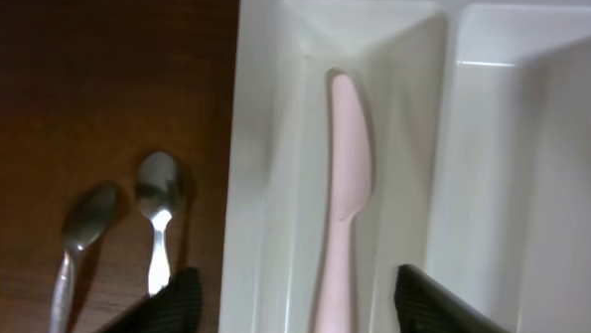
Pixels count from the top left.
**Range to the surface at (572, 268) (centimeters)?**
Somewhere near 15.1cm.

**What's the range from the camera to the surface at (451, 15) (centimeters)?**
It's 14.2cm away.

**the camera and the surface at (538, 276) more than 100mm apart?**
Yes

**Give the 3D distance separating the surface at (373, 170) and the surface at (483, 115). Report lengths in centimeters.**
They're about 7.0cm apart.

